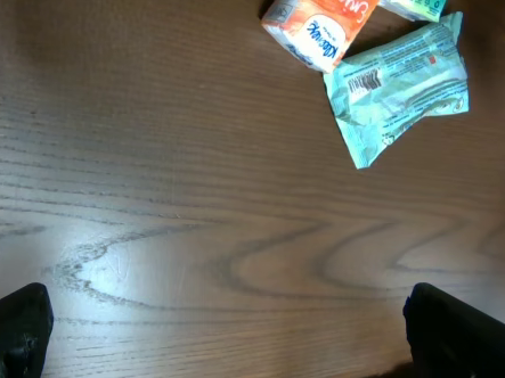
<question>How far does the TCP still need to travel forward to reach the level of the teal packet near [398, 83], in centimeters? Round it. Leave out the unit.</question>
<answer>19</answer>
<question>Looking at this frame, should the TCP go left to align with the teal packet near [398, 83]? (yes/no)</question>
<answer>no</answer>
<question>Is the orange box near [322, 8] beyond where the jaws end up after a 24 cm advance along their pointing direction? (yes/no)</question>
<answer>no</answer>
